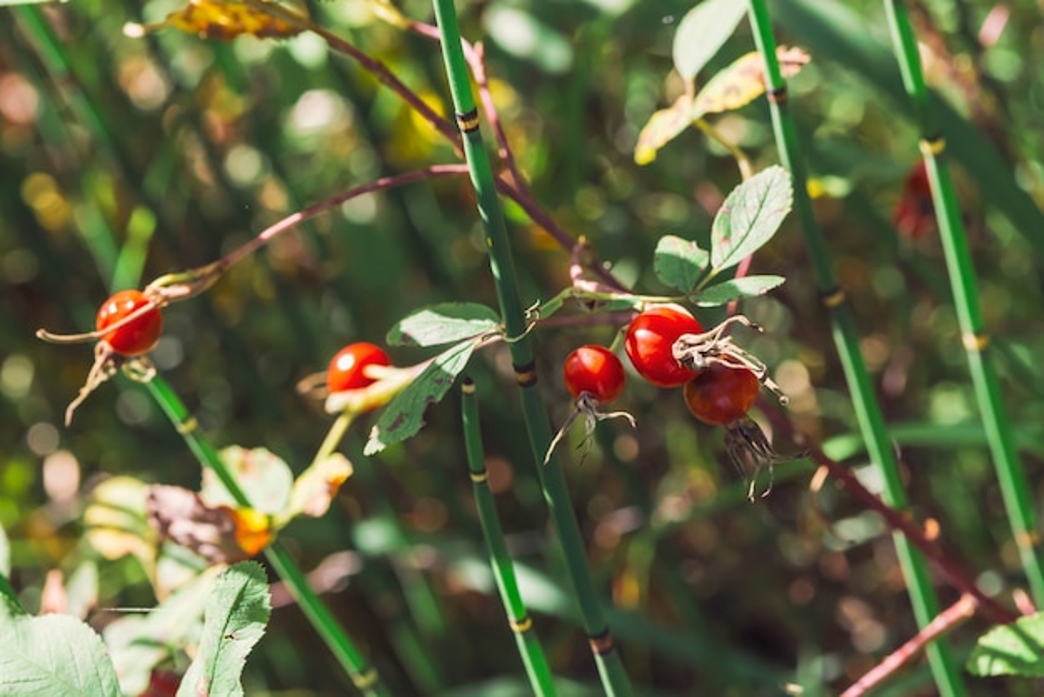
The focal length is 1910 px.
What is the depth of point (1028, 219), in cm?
39.6
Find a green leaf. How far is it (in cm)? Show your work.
Position in the image: (419, 399)
Edge pixels: (367, 454), (472, 340)
Apparent span = sqrt((472 - 367)**2 + (454 - 340)**2) = 155 px
True span ~ 2.3 cm
Depth = focal length * true span / apparent span = 1910 * 2.3 / 155 = 28.3 cm
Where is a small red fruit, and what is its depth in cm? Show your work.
Position in the image: (659, 344)
Edge pixels: (657, 386), (662, 305)
Apparent span = sqrt((662 - 657)**2 + (386 - 305)**2) = 81 px
True span ~ 1.2 cm
Depth = focal length * true span / apparent span = 1910 * 1.2 / 81 = 28.3 cm
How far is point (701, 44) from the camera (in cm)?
36.7
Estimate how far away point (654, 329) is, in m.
0.282
